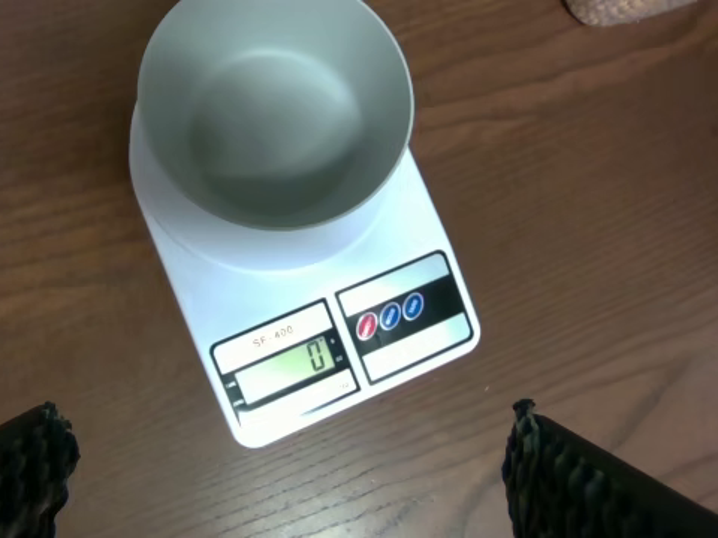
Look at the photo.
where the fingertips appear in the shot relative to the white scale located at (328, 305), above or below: below
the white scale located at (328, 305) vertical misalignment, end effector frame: 6.2 centimetres down
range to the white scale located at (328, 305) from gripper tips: 17.1 centimetres
